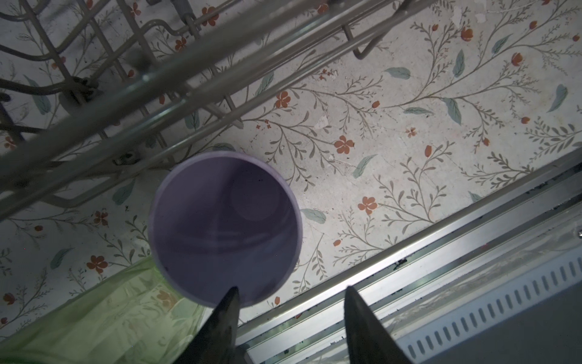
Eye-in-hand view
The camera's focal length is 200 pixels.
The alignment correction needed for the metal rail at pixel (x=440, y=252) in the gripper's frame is 6.5 inches right and 3.0 inches down.
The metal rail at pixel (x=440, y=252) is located 8.3 inches from the end effector's fingertips.
